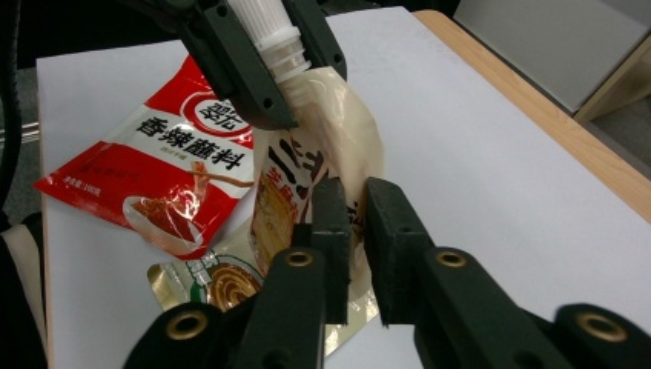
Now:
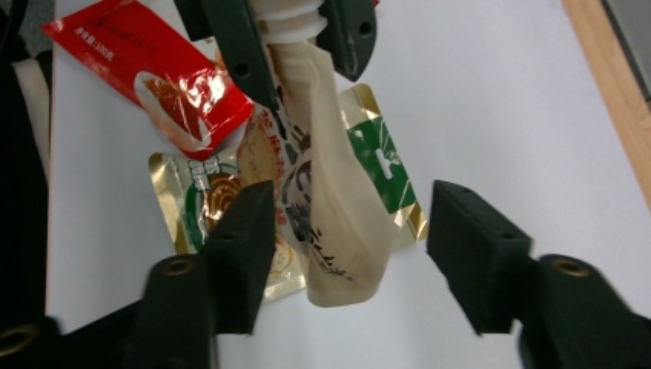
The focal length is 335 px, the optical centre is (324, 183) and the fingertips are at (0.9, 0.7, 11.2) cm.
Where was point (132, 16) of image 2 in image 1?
[113, 155]
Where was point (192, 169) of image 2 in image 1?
[191, 268]
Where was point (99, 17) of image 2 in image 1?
[83, 164]
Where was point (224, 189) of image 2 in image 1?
[226, 278]
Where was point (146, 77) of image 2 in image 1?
[133, 200]
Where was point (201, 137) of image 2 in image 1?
[194, 238]
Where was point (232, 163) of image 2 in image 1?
[228, 252]
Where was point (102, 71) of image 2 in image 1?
[91, 207]
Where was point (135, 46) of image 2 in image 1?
[119, 178]
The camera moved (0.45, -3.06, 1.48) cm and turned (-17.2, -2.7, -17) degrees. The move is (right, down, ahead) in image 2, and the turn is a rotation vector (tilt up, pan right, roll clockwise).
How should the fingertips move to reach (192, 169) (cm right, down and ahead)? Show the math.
Match in image 1: (191, 268)
Lens distortion: small
With the camera's turn undone = (191, 268) rotated by (17.2, 2.7, 17) degrees = (207, 128)
Disparity in y = 128 − 169 = -41 px
Pixels from centre = 128 − 183 = -55 px
Depth = (focal length × move down − pixels from centre × move ahead) / disparity = (335 × (-3.06) − (-55) × 1.48) / (-41) = (-1025.1 − (-81.4)) / (-41) = -943.7 / (-41) = 23.0 cm
Right of the camera = (x − centre x) × depth / focal length = (192 − 324) × 23.0 / 335 = -9.1 cm
Down from the camera = (y − centre y) × depth / focal length = (169 − 183) × 23.0 / 335 = -1.0 cm
From the fingertips = (right, down, depth) − fingertips = (-9.1, -1.0, 23.0) − (0.9, 0.7, 11.2) = (-10.0, -1.7, 11.8) cm
Between the fingers? no
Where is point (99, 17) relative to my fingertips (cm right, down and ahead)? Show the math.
Match in image 1: (83, 164)
Lens distortion: small
With the camera's turn undone = (83, 164) rotated by (17.2, 2.7, 17) degrees = (116, -13)
Disparity in y = -13 − 17 = -30 px
Pixels from centre = -13 − 183 = -196 px
Depth = (focal length × move down − pixels from centre × move ahead) / disparity = (335 × (-3.06) − (-196) × 1.48) / (-30) = (-1025.1 − (-290.08)) / (-30) = -735.02 / (-30) = 24.5 cm
Right of the camera ≈ -16.8 cm
Down from the camera ≈ -12.3 cm
From the fingertips = (right, down, depth) − fingertips = (-16.8, -12.3, 24.5) − (0.9, 0.7, 11.2) = (-17.7, -13.0, 13.3) cm
Between the fingers? no
